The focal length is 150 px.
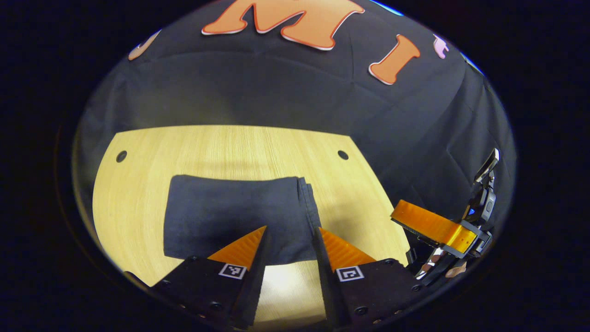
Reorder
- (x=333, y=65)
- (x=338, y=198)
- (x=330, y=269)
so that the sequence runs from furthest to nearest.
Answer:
1. (x=338, y=198)
2. (x=333, y=65)
3. (x=330, y=269)

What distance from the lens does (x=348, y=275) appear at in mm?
63

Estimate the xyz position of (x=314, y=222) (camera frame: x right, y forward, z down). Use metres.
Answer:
(0.047, 0.335, 0.147)

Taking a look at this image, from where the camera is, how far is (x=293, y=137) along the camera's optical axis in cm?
55.8

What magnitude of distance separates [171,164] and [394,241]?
776 mm

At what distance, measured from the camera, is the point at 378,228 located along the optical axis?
15.93 inches

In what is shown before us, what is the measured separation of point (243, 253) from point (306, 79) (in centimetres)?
45.5

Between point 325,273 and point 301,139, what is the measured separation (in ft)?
1.758

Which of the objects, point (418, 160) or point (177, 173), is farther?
point (418, 160)

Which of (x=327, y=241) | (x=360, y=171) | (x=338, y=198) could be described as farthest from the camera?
(x=360, y=171)

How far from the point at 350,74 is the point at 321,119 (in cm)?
23.2

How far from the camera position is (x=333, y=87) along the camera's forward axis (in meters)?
0.389

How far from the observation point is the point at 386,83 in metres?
0.369

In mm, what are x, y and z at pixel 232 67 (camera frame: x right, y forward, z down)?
(-168, 281, -310)

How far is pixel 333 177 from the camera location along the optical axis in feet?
1.610

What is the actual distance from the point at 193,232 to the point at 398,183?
987 millimetres

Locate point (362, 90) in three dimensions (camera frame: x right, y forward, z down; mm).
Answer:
(231, 399, -305)

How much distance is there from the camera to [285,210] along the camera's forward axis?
336 millimetres

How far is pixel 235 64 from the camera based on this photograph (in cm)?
27.3

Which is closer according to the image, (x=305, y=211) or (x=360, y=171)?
(x=305, y=211)

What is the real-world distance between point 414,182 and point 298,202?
790mm

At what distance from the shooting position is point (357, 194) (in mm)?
475

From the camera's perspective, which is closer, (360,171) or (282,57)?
(282,57)
